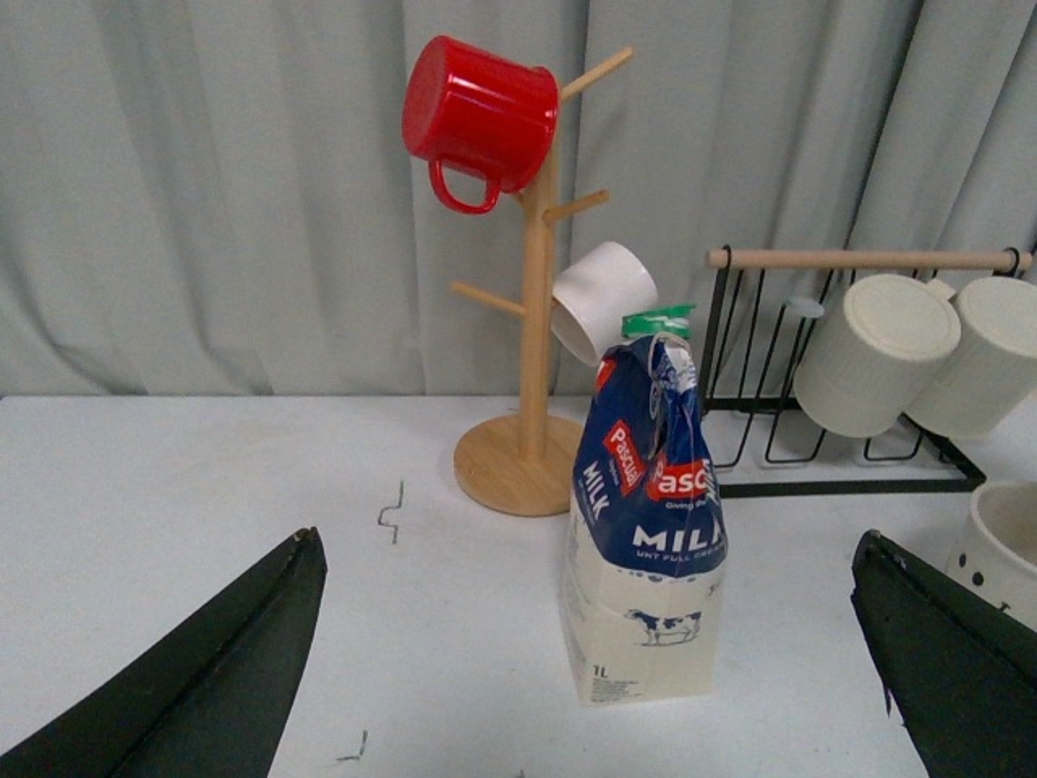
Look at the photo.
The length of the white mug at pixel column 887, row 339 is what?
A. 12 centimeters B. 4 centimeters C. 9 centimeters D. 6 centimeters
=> A
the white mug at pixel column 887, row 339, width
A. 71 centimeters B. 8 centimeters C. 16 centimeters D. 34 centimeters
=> B
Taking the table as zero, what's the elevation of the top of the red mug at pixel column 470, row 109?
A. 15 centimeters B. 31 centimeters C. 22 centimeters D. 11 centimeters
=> B
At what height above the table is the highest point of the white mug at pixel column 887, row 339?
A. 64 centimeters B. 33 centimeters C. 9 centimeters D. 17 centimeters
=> D
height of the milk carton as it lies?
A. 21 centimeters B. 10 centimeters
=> A
